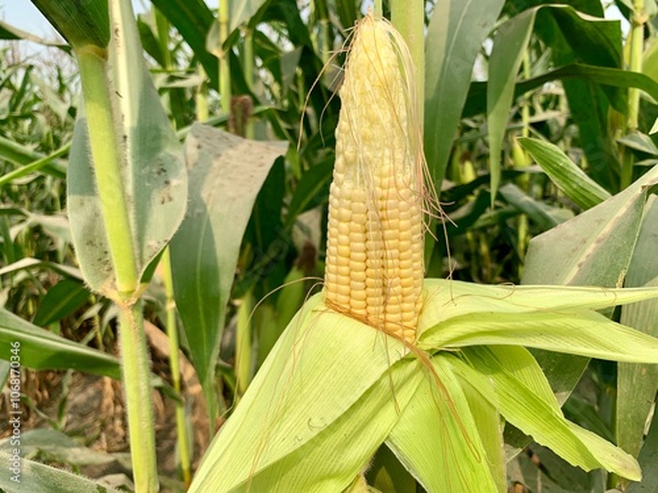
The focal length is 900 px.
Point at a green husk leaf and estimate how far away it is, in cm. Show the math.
Location: (541, 416)
Endpoints: (453, 358), (636, 480)
Apparent size = sqrt((636 - 453)^2 + (480 - 358)^2) = 220 px
Actual size: about 12.0 cm
Depth = focal length * actual size / apparent size = 900 * 12.0 / 220 = 49.1 cm
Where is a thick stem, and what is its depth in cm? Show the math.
Location: (107, 167)
Endpoints: (88, 46), (128, 296)
Apparent size = sqrt((128 - 88)^2 + (296 - 46)^2) = 253 px
Actual size: about 13.1 cm
Depth = focal length * actual size / apparent size = 900 * 13.1 / 253 = 46.6 cm
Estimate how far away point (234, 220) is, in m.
0.644
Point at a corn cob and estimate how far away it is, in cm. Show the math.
Location: (378, 187)
Endpoints: (378, 21), (378, 326)
Apparent size = 326 - 21 = 305 px
Actual size: about 15.8 cm
Depth = focal length * actual size / apparent size = 900 * 15.8 / 305 = 46.6 cm
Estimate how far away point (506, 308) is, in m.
0.476
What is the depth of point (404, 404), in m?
0.473
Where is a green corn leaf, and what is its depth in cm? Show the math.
Location: (213, 234)
Endpoints: (211, 413), (229, 134)
Apparent size = sqrt((229 - 211)^2 + (413 - 134)^2) = 280 px
Actual size: about 20.0 cm
Depth = focal length * actual size / apparent size = 900 * 20.0 / 280 = 64.3 cm
